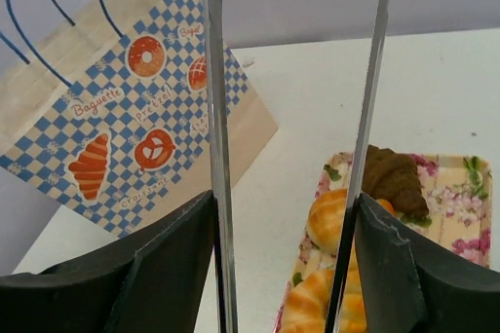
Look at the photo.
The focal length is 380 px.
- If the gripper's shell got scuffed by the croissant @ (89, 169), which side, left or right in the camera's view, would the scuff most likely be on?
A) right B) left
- B) left
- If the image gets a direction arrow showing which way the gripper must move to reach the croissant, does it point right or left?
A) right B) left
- B) left
